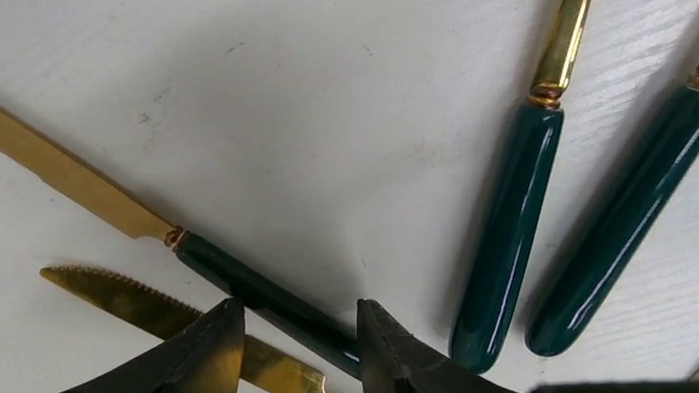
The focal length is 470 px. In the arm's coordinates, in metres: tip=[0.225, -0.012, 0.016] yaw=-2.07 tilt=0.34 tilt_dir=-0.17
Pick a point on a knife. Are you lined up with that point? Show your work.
Knife: pixel (318, 331)
Where the gripper would land: (298, 301)
Offset right in the image ~ 0.006 m
Offset up in the image ~ -0.011 m
Image right, in the arm's axes = (cos(yaw), sin(yaw)) = (cos(-2.07), sin(-2.07)) = (-0.479, -0.878)
Image up, in the arm's axes = (-sin(yaw), cos(yaw)) = (0.878, -0.479)
Move = offset right * image right + offset up * image up = 0.006 * (-0.479, -0.878) + (-0.011) * (0.878, -0.479) = (-0.013, 0.000) m
New position = tip + move = (0.225, -0.012) + (-0.013, 0.000) = (0.212, -0.012) m
Distance to move = sqrt((-0.013)**2 + 0.000**2) = 0.013 m
Lined up (within 0.02 m)? 0.013 < 0.02, so yes
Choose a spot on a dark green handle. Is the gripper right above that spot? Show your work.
Dark green handle: pixel (668, 148)
Where the gripper would land: (298, 301)
Offset right in the image ~ 0.089 m
Offset up in the image ~ 0.056 m
Image right, in the arm's axes = (cos(yaw), sin(yaw)) = (cos(-2.07), sin(-2.07)) = (-0.479, -0.878)
Image up, in the arm's axes = (-sin(yaw), cos(yaw)) = (0.878, -0.479)
Move = offset right * image right + offset up * image up = 0.089 * (-0.479, -0.878) + 0.056 * (0.878, -0.479) = (0.007, -0.105) m
New position = tip + move = (0.225, -0.012) + (0.007, -0.105) = (0.232, -0.117) m
Distance to move = sqrt(0.007**2 + (-0.105)**2) = 0.105 m
Lined up (within 0.02 m)? 0.105 >= 0.02, so no
